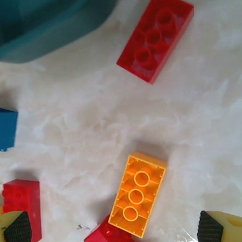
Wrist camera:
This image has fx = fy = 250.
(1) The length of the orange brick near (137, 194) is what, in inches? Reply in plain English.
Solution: Along its longest axis, the orange brick near (137, 194) measures 2.6 inches.
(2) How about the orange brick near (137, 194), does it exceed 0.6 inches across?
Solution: Yep
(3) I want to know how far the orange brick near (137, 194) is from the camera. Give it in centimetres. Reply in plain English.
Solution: The camera is separated from the orange brick near (137, 194) by 20.6 centimetres.
